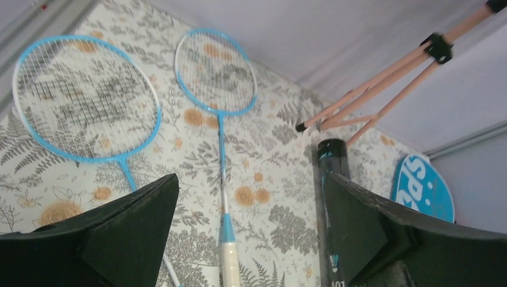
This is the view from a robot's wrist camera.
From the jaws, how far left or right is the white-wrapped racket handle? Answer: 3.7 centimeters left
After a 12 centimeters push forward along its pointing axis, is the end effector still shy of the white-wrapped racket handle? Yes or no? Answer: No
